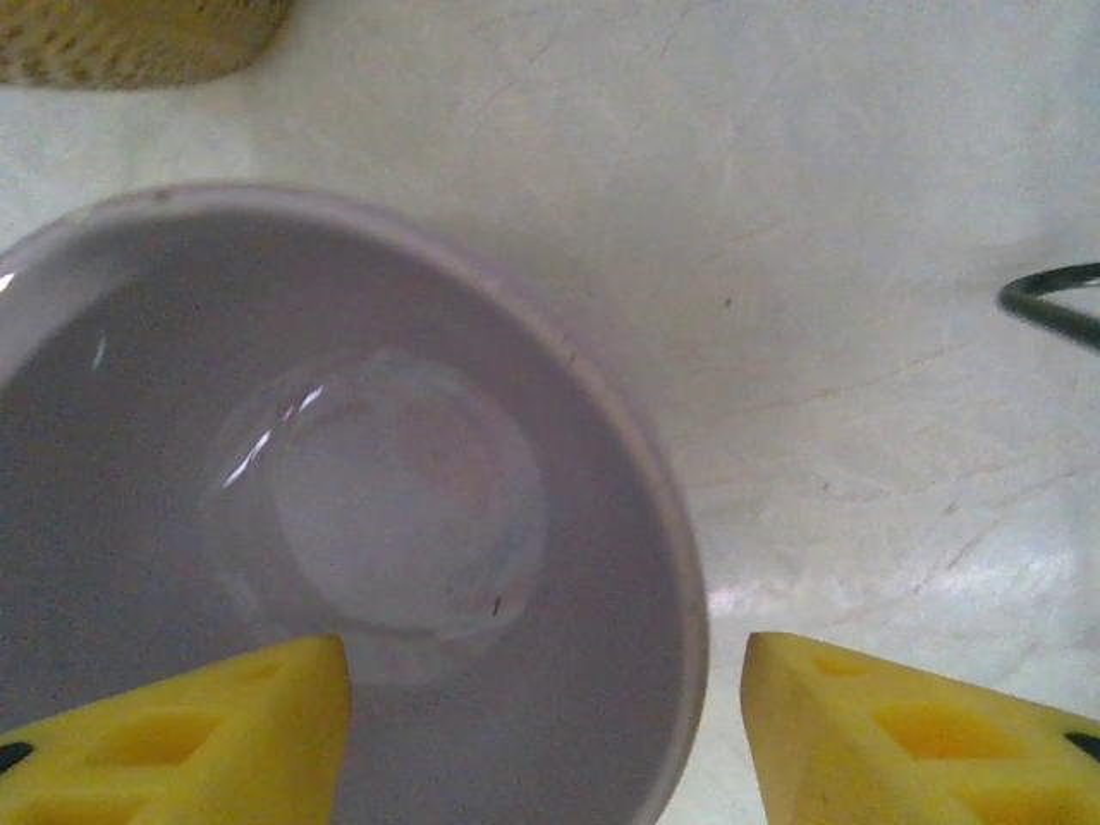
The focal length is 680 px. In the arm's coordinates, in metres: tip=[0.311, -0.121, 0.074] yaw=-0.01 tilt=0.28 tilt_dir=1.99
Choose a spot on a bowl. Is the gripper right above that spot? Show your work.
Bowl: at (293, 416)
Going straight down, the gripper lands at: (571, 540)
Offset right in the image ≈ -0.061 m
Offset up in the image ≈ 0.023 m
Image right, in the arm's axes = (cos(yaw), sin(yaw)) = (cos(-0.01), sin(-0.01)) = (1.000, -0.010)
Image up, in the arm's axes = (-sin(yaw), cos(yaw)) = (0.010, 1.000)
Move = offset right · image right + offset up · image up = -0.061 · (1.000, -0.010) + 0.023 · (0.010, 1.000) = (-0.061, 0.024) m
New position = tip + move = (0.311, -0.121) + (-0.061, 0.024) = (0.250, -0.097) m
Length of the move = √((-0.061)² + 0.024²) = 0.066 m
Lined up (within 0.02 m)? 0.066 ≥ 0.02, so no
